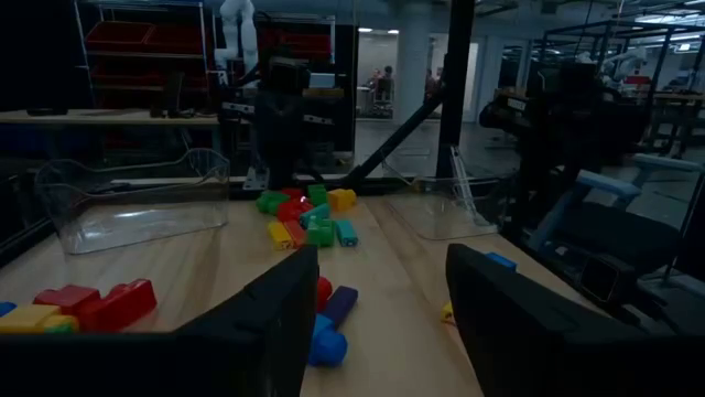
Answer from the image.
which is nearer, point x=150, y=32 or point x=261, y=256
Point x=261, y=256.
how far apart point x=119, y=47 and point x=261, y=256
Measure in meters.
4.26 meters.
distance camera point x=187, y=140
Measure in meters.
3.17 meters.
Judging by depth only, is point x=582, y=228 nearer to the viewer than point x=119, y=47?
Yes.
